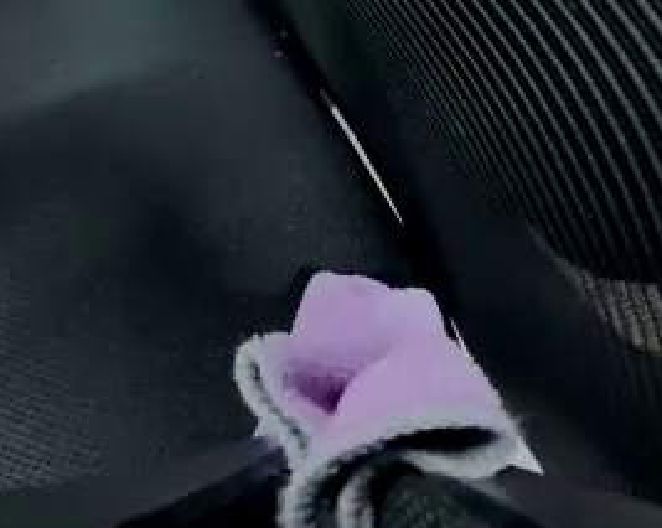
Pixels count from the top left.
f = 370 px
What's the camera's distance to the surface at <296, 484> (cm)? 8.2 centimeters
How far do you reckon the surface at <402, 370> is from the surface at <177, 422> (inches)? 3.1 inches
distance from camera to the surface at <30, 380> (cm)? 10.5 centimeters
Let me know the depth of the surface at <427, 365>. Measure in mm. 92 millimeters
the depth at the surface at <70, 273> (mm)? 123 millimeters
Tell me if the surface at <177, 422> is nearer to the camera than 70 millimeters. no
